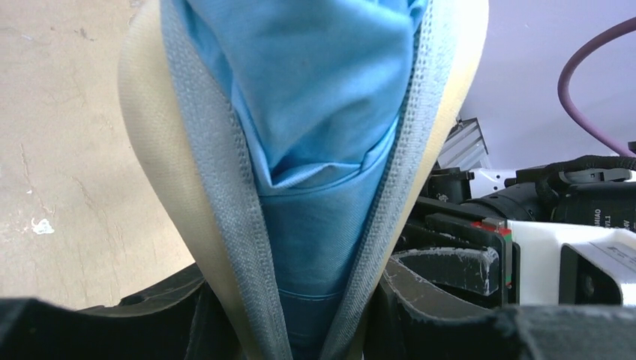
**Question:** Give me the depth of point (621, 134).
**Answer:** 59.7 cm

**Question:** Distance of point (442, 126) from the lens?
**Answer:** 6.4 cm

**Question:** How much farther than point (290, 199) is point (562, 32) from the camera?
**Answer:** 52.8 cm

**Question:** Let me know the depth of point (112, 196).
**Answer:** 39.6 cm

